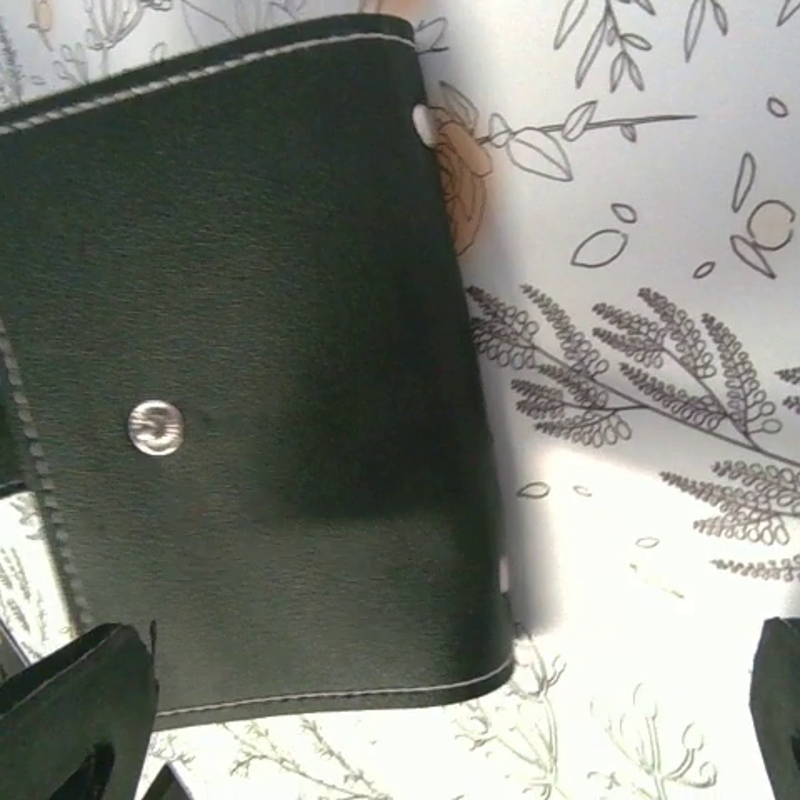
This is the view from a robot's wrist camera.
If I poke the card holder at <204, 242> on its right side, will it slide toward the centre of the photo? No
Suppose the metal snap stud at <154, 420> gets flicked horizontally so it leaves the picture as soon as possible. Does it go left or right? Left
